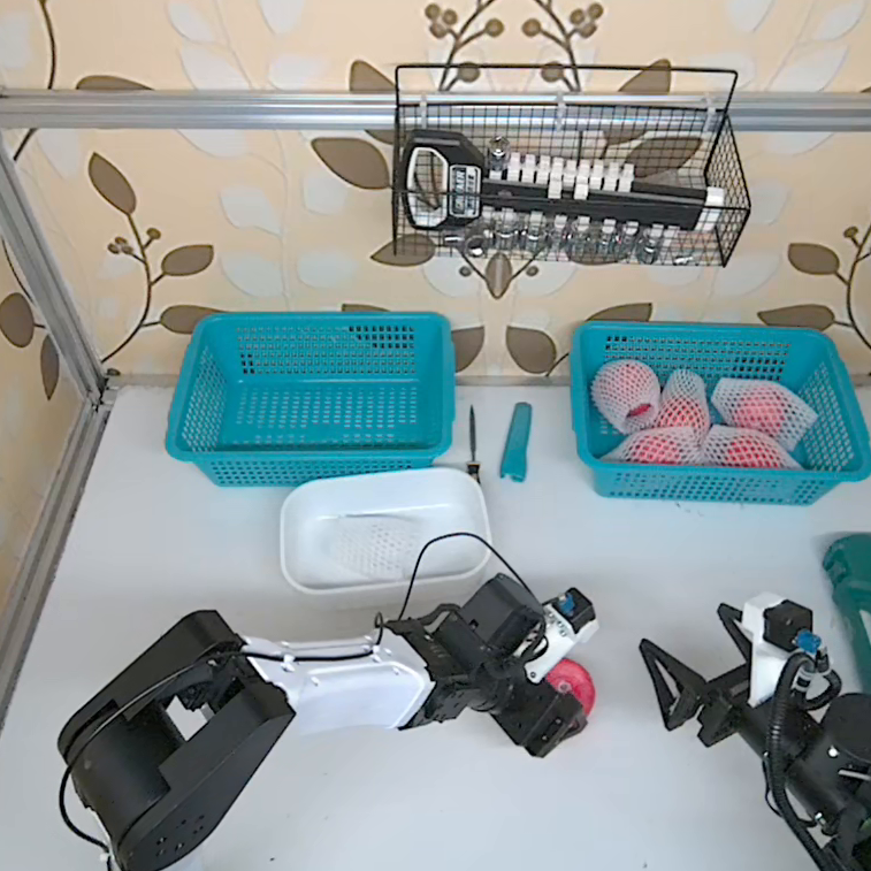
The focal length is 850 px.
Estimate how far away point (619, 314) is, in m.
1.174
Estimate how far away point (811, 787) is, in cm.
67.5
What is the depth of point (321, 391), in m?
1.221
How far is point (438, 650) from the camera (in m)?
0.691
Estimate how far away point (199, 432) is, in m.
1.102
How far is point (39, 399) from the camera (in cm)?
116.3
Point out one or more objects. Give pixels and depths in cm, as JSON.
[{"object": "teal knife sheath", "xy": [516, 449], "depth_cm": 115.6}, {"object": "back black wire basket", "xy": [509, 163], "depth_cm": 82.6}, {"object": "black white tool set", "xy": [450, 177], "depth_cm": 84.7}]
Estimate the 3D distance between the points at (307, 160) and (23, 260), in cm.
39.7
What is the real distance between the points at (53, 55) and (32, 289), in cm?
31.9
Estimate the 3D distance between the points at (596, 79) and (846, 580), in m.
0.628
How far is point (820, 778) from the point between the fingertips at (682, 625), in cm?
18.9
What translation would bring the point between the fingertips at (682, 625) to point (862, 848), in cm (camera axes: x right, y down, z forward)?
8.9, 13.7, -16.4
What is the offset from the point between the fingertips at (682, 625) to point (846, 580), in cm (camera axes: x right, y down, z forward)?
23.5, -2.0, 16.9
